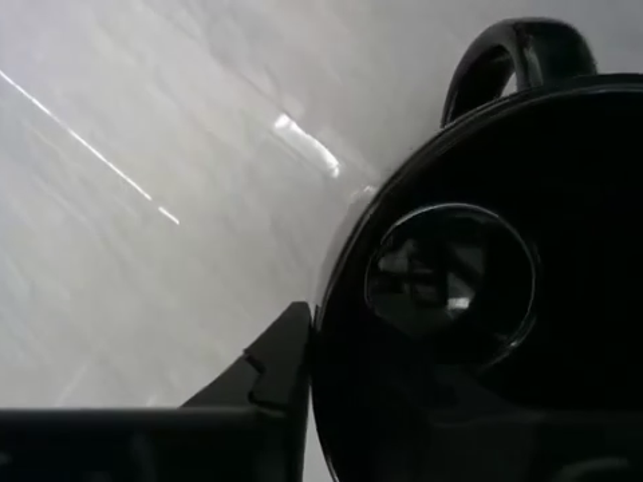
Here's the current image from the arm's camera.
For this frame, decide whether the end effector is aligned with the black handled mug near (525, 295) to within 50 mm.
nope

